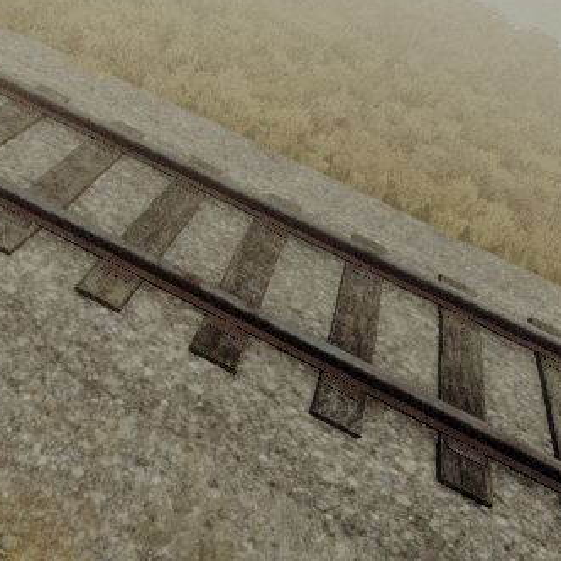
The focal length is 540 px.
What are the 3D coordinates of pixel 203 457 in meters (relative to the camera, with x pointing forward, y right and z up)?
(3.74, -0.55, -1.17)

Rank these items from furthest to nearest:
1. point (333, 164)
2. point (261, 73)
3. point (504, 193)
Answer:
1. point (261, 73)
2. point (504, 193)
3. point (333, 164)

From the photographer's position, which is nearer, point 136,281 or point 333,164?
point 136,281

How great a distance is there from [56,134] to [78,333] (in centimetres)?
261

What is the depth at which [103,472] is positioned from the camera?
133 inches

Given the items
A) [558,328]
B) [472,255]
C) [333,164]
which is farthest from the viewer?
[333,164]

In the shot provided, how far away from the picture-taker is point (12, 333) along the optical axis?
3.69 m

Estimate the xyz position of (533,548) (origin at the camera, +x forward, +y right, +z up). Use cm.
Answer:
(420, 164, -177)

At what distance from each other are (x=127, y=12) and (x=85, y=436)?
806 centimetres

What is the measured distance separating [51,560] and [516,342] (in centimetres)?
456

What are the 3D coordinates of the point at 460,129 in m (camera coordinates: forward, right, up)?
(11.03, 3.41, 3.01)

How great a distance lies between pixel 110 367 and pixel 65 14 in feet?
23.3

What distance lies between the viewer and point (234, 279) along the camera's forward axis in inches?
188

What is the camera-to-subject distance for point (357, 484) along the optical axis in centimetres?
398

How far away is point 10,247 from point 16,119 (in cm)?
194

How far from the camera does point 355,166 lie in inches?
324

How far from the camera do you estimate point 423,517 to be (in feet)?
13.2

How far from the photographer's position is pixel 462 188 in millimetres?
8214

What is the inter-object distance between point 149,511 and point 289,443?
3.53 feet

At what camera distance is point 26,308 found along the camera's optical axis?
3.78 metres

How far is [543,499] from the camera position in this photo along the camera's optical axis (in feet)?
14.9

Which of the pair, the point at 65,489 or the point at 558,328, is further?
the point at 558,328

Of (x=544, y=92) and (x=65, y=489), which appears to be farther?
(x=544, y=92)
